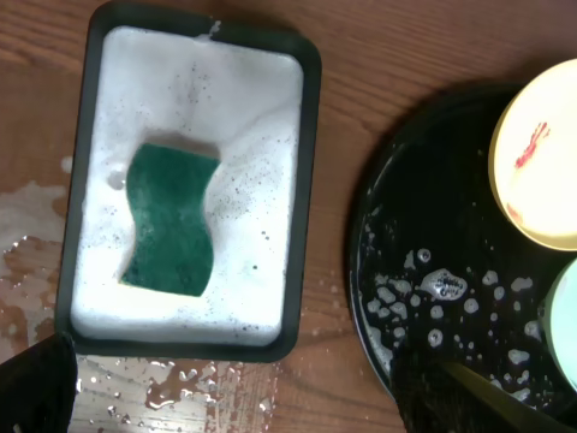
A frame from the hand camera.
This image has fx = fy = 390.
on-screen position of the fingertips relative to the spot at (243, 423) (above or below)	Above.
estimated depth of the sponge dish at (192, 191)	31.2 cm.
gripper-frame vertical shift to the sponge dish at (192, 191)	Down: 4.7 cm.
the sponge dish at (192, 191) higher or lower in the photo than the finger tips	Higher.
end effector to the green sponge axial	20.4 cm.
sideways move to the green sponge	Left: 5.3 cm.
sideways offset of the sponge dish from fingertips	Left: 3.4 cm.
